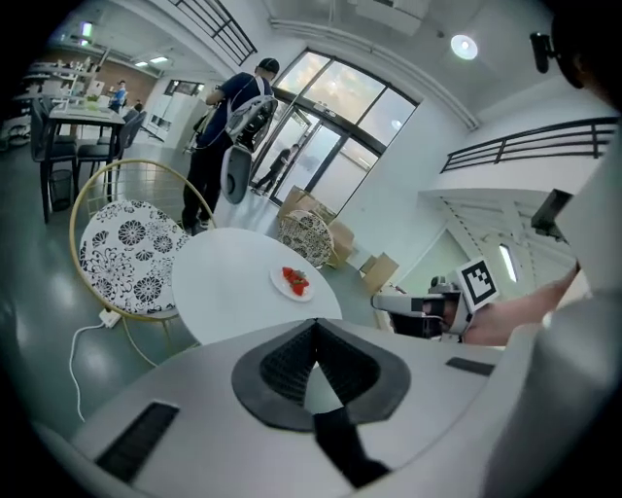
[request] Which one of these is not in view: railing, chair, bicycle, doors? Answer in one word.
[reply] Bicycle
[request] How much depth separates point (x=203, y=317) from point (x=301, y=205)? (in cm)
[reply] 252 cm
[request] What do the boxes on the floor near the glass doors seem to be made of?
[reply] They seem to be made of cardboard.
[request] is point (x=386, y=235) closer than 700 cm to the camera
[reply] Yes
[request] Range to the plate seen at (x=282, y=284)? (in cm)
[reply] 41 cm
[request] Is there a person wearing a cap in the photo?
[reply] Yes, a standing person in dark clothes is wearing a cap.
[request] Next, the distance between the plate seen at (x=282, y=284) and point (x=301, y=205). (in cm)
[reply] 249 cm
